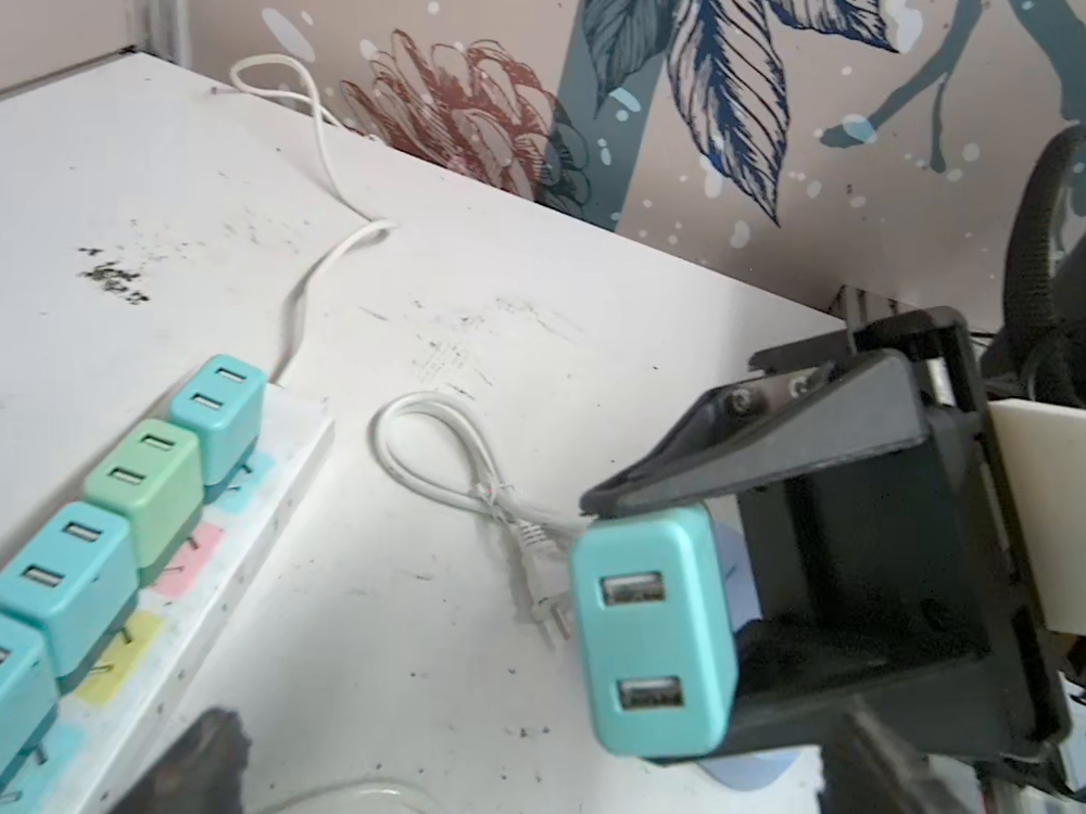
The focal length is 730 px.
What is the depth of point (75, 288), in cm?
45.0
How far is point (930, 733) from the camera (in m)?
0.156
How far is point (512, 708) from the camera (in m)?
0.316
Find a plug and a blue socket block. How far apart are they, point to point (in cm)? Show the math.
Plug: at (67, 586), depth ≈ 23.5 cm
Blue socket block: at (646, 576), depth ≈ 14.2 cm
Gap in the image plane ≈ 17.4 cm
Depth gap = 23.5 - 14.2 = 9.3 cm
Total distance = sqrt(gap in the image plane^2 + depth gap^2) = sqrt(17.4^2 + 9.3^2) = 19.7 cm
